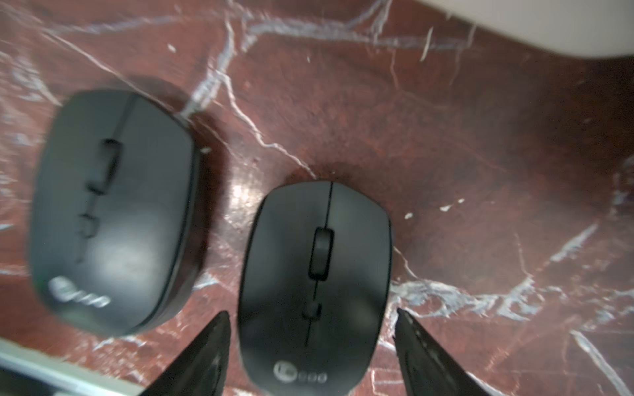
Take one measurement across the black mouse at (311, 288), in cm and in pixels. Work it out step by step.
True size ≈ 5.5 cm
Edges: (241, 280), (386, 298)
Apparent size = √((386 − 241)² + (298 − 280)²) = 146 px
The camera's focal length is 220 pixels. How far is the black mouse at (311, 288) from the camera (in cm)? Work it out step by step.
Distance from the camera = focal length × true size ÷ apparent size = 220 × 5.5 ÷ 146 = 8.3 cm
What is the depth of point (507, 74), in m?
0.079
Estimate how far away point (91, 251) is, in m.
0.076
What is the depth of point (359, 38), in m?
0.079
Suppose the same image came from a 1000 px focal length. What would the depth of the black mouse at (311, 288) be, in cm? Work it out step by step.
Distance from the camera = focal length × true size ÷ apparent size = 1000 × 5.5 ÷ 146 = 37.7 cm
